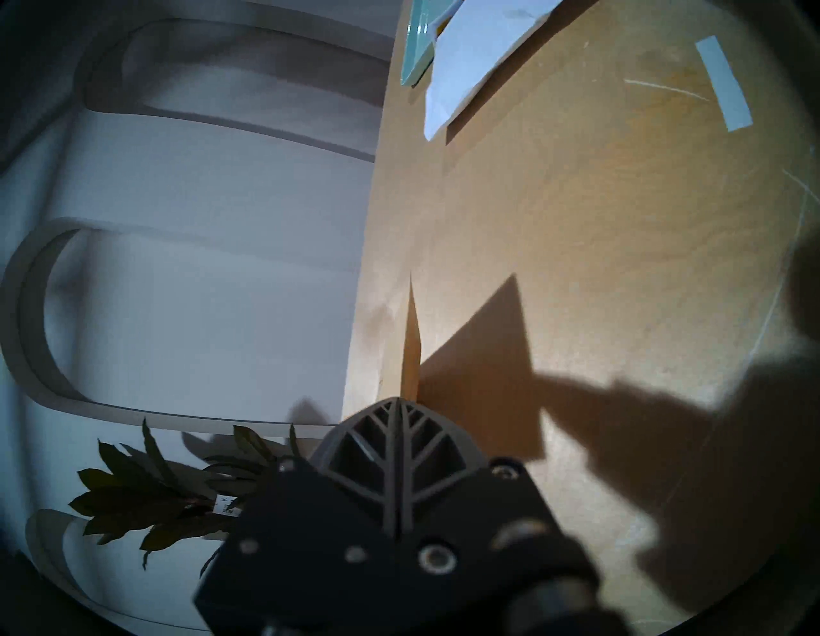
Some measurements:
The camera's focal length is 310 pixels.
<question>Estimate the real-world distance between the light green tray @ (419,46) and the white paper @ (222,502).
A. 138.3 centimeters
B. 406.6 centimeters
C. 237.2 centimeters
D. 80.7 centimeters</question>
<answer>A</answer>
